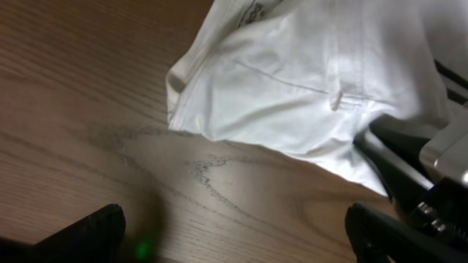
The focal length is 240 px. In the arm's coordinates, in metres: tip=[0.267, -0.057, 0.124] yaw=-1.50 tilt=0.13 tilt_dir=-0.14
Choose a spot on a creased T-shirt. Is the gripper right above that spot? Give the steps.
Creased T-shirt: pixel (296, 68)
Spot straight below the gripper: (231, 125)
Offset right in the image ≈ 0.053 m
Offset up in the image ≈ 0.049 m
Image right, in the arm's axes = (cos(yaw), sin(yaw)) = (cos(-1.50), sin(-1.50)) = (0.071, -0.997)
Image up, in the arm's axes = (-sin(yaw), cos(yaw)) = (0.997, 0.071)
Move = offset right × image right + offset up × image up = 0.053 × (0.071, -0.997) + 0.049 × (0.997, 0.071) = (0.053, -0.049) m
New position = tip + move = (0.267, -0.057) + (0.053, -0.049) = (0.320, -0.106) m
Distance to move = √(0.053² + (-0.049)²) = 0.072 m
Lined up (within 0.02 m)? 0.072 ≥ 0.02, so no
